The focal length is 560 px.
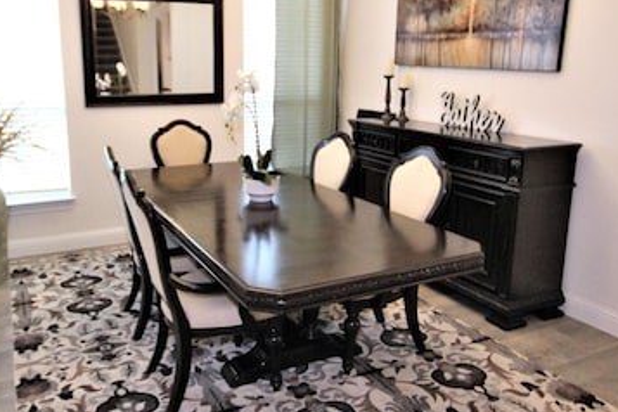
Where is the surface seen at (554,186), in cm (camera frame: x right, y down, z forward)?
(141, -12, 333)

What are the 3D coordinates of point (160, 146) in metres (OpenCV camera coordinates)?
(-1.07, -0.43, 3.98)

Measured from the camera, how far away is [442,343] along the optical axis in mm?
3157

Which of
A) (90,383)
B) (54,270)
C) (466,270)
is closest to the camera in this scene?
(466,270)

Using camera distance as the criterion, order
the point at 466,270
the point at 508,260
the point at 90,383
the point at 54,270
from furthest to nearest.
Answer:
the point at 54,270
the point at 508,260
the point at 90,383
the point at 466,270

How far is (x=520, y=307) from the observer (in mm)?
3369

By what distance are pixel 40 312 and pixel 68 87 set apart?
177 centimetres

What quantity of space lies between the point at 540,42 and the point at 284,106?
2.32m

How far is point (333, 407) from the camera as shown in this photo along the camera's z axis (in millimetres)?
2540

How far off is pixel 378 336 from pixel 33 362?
1.80 meters

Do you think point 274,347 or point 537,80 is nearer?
point 274,347

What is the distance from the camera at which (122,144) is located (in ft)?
14.8

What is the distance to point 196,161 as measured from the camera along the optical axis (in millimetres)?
4125

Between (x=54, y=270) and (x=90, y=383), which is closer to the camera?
(x=90, y=383)

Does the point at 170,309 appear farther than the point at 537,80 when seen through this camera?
No

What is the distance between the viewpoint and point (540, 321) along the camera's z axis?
3484 mm

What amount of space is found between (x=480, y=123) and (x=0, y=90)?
3.46 m

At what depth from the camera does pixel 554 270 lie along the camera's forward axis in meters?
3.51

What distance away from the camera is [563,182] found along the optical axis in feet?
11.0

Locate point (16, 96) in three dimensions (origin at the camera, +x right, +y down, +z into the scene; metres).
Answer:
(-2.19, -0.82, 4.07)

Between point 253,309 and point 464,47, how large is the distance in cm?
280

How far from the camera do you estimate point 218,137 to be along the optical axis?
4.97 meters

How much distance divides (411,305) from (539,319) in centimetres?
98
